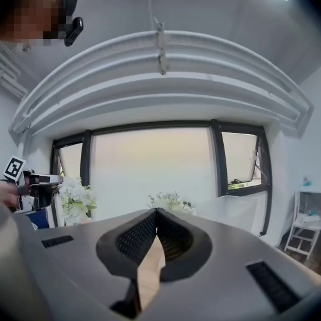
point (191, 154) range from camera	103.6 centimeters
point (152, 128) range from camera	108.7 centimeters
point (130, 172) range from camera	104.1 centimeters
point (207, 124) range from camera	102.4 centimeters
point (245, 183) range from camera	108.1 centimeters
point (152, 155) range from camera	105.4 centimeters
